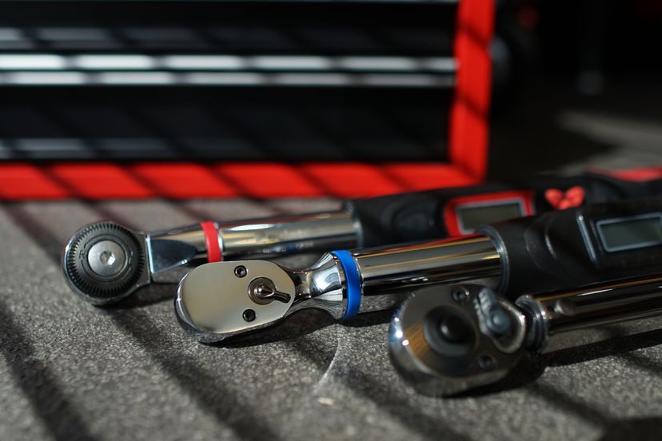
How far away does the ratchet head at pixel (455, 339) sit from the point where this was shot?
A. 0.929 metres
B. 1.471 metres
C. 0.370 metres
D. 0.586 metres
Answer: C.
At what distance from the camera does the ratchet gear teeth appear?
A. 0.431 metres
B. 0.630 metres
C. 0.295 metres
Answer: A.
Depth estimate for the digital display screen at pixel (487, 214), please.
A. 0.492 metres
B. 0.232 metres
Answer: A.
